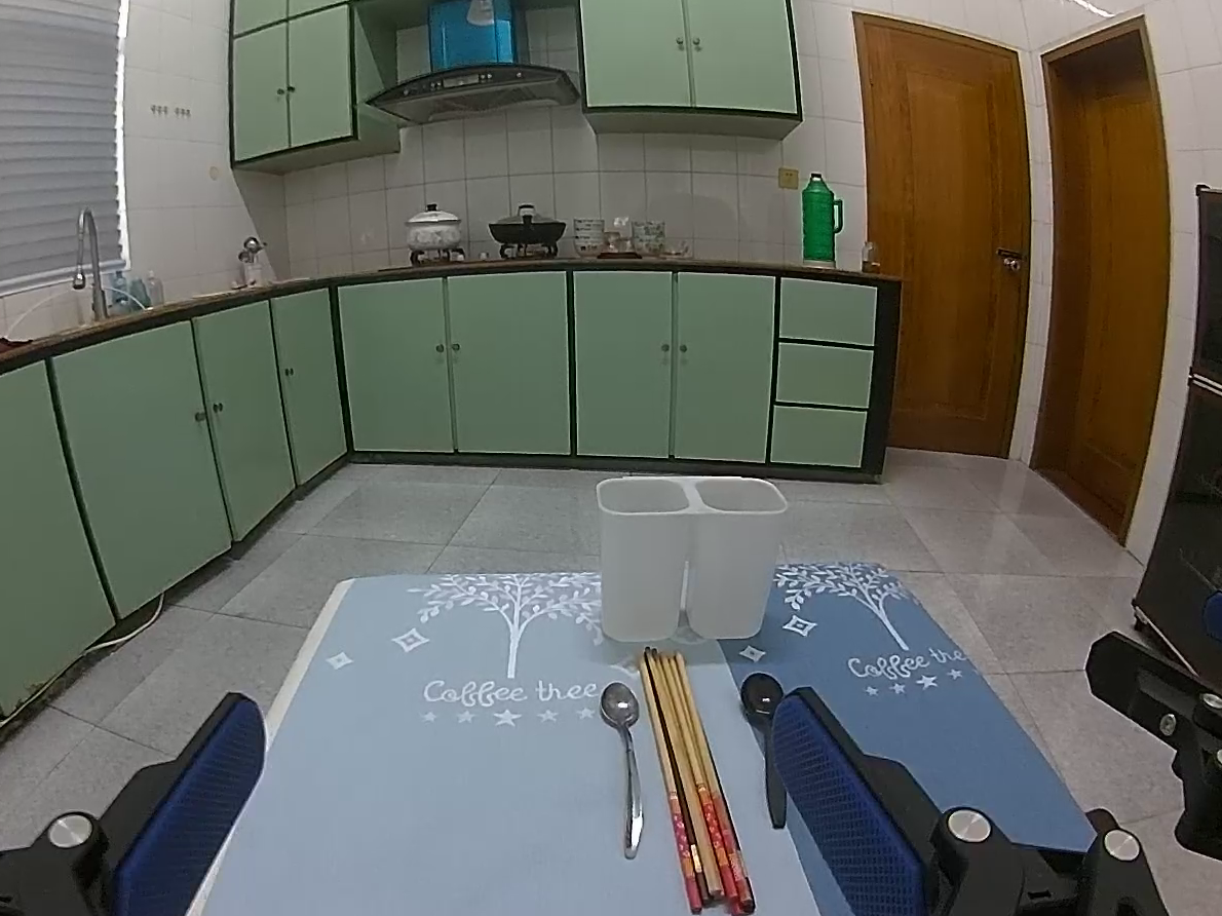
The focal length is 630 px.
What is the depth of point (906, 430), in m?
2.529
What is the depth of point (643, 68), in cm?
181.3
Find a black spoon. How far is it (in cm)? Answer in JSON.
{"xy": [761, 693], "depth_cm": 42.6}
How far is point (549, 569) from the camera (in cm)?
171.0
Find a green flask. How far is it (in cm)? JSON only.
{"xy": [824, 211], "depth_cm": 185.1}
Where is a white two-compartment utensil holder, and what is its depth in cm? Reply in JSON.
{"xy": [715, 531], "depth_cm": 47.1}
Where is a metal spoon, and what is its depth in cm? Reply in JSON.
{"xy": [618, 707], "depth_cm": 43.8}
